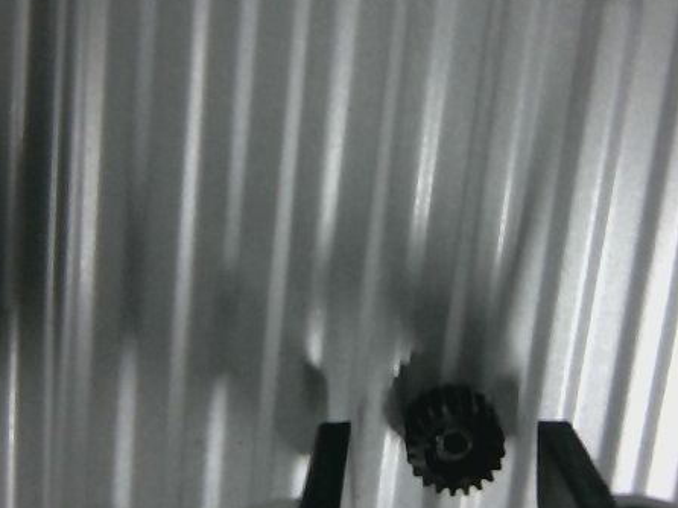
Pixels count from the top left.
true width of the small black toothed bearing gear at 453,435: 2.1 centimeters
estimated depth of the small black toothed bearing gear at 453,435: 15.3 centimeters
